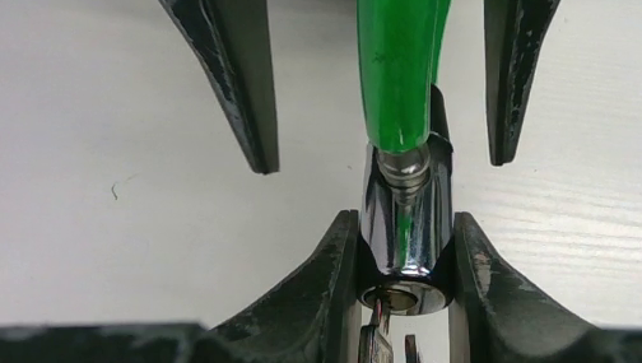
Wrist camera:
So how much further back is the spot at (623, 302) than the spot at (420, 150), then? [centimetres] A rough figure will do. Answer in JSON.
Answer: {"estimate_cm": 15}
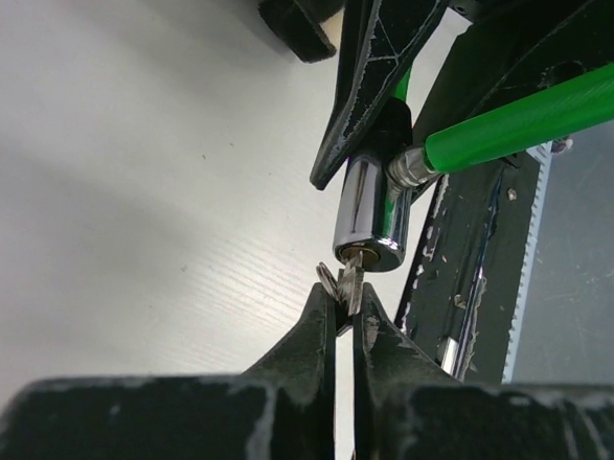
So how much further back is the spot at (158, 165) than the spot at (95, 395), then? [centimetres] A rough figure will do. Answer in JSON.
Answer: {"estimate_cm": 24}
